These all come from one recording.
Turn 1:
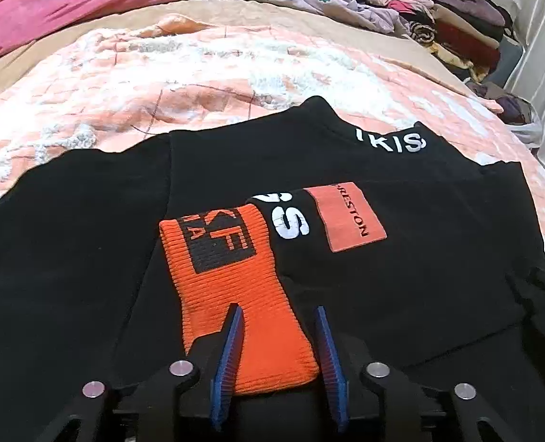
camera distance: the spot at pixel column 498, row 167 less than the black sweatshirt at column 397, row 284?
No.
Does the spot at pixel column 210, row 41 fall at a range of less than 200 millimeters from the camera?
No.
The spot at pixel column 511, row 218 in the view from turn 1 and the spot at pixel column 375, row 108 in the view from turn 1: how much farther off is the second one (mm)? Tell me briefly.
The gap is 90 millimeters.
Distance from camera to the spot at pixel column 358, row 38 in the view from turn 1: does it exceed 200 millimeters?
Yes.
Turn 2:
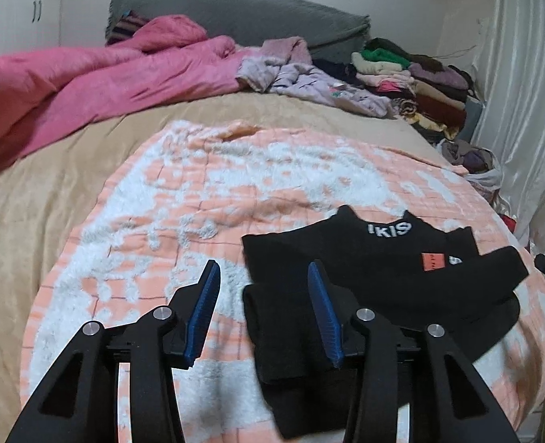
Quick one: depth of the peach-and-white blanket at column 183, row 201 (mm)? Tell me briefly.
Depth: 322 millimeters.
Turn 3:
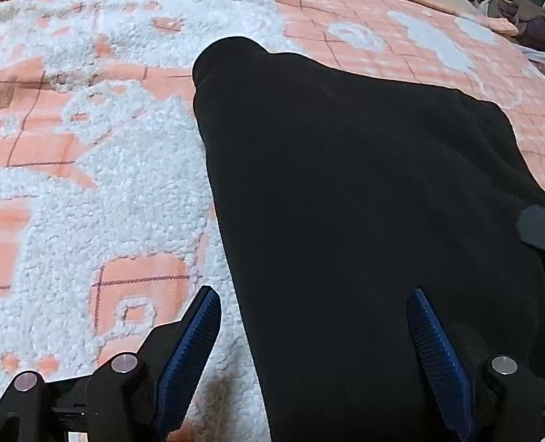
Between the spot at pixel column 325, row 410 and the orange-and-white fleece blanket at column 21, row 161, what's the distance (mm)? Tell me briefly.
It comes to 210 millimeters.
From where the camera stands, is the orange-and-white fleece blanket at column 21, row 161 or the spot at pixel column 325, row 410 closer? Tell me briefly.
The spot at pixel column 325, row 410 is nearer the lens.
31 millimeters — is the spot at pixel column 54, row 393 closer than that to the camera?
No.
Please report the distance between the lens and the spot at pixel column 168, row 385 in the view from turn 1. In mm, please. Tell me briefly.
Around 62 millimeters.
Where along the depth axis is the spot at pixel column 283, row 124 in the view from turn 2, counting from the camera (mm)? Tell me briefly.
The depth is 611 millimeters.
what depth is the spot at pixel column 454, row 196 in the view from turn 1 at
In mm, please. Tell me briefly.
219 millimeters.
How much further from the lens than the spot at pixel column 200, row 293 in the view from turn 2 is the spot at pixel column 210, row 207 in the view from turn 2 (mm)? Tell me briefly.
It's 214 millimeters deeper.
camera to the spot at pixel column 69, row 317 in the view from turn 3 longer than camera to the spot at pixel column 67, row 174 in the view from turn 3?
No.
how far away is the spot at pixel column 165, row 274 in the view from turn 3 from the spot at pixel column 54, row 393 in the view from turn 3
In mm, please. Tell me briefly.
I'd say 95 millimeters.
